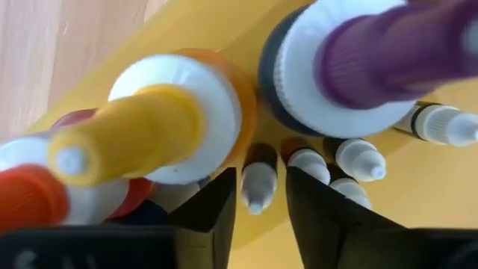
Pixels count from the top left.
- Judged from the camera's view, is the sentence 'the white cap at pixel [361, 161] is not on the gripper's right' true or false?
- False.
- If this image were mirrored left-to-right, would the bottle at pixel [435, 122] then be to the left or right of the white cap at pixel [361, 161]?
- Left.
